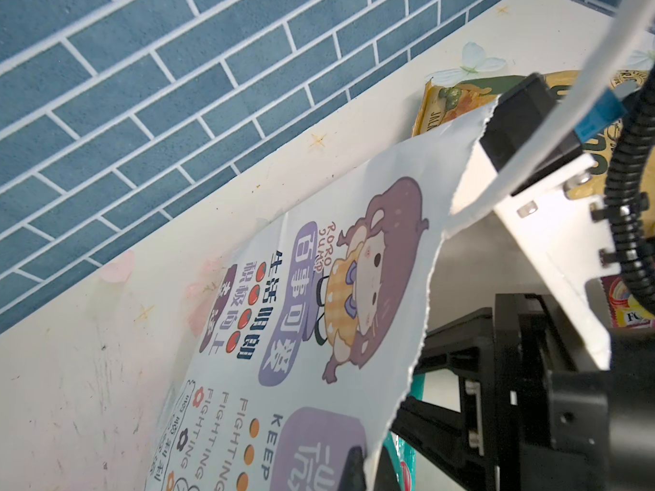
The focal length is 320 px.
Input: How far is pixel <291, 83> from where the picture was taken (inches)? Digits only.
Output: 19.5
Input: Which one is closer to the lens, pixel <472, 17> or pixel <346, 168>, in this image?
Output: pixel <346, 168>
Input: What distance is pixel <285, 379> from the camera at (inches)? Digits only.
Output: 5.5
Input: What is the distance between pixel <371, 136> and pixel <472, 17>, measured point to point (inches)? Digits only.
Output: 11.8
Input: Estimate how far from the lens pixel <53, 338> is. (in inches) Digits only.
Output: 18.6
Input: Less than 9 in between the lens and pixel <371, 136>?
Output: No
